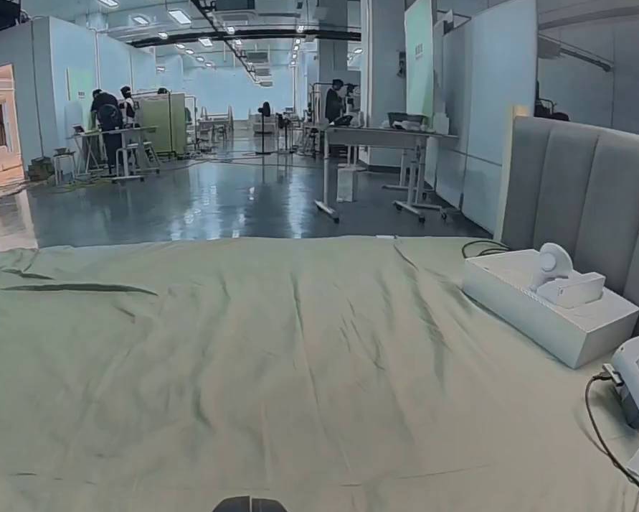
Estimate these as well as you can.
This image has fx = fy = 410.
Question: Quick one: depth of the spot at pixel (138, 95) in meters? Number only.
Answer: 6.10

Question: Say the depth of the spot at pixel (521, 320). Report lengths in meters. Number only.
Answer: 0.63

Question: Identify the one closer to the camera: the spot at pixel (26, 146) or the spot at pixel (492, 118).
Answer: spot at pixel (492, 118)

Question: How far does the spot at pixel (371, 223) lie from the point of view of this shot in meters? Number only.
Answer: 3.21

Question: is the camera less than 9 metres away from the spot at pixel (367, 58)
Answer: yes

